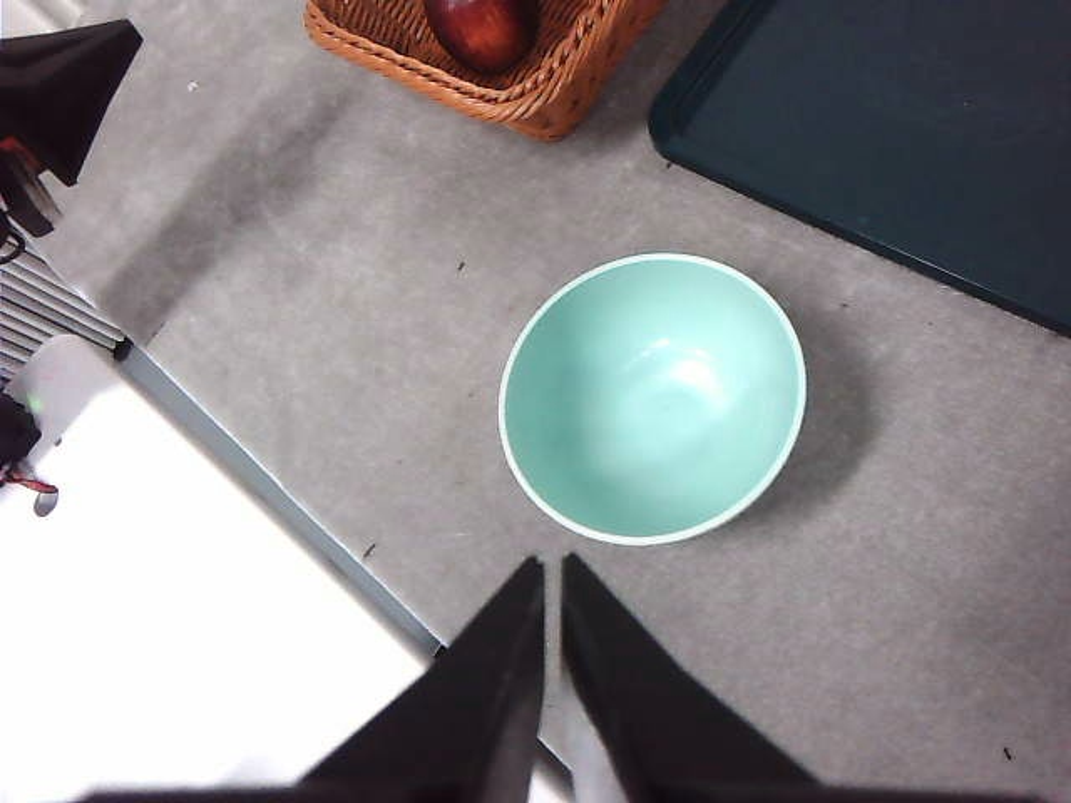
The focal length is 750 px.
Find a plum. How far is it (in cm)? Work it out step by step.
Location: (484, 25)
Opposite edges: (437, 37), (536, 37)
Size in the image = 536 - 437 = 99 px
Real size ≈ 5.5 cm
Distance = focal length * real size / size in the image = 750 * 5.5 / 99 = 41.7 cm
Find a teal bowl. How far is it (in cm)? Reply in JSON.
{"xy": [653, 395], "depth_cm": 34.4}
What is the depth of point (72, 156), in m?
0.375
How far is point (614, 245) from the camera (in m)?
0.384
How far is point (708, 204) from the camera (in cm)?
37.3
